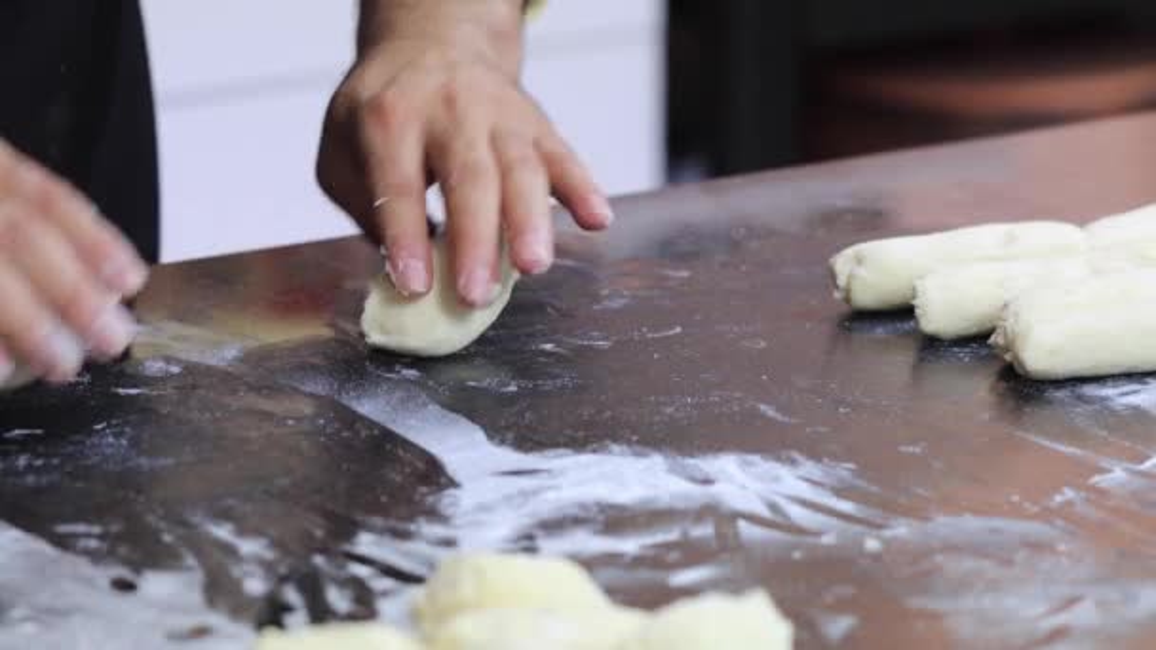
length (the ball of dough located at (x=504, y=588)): 6 cm
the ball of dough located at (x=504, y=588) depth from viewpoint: 85 cm
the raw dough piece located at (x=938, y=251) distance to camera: 115 cm
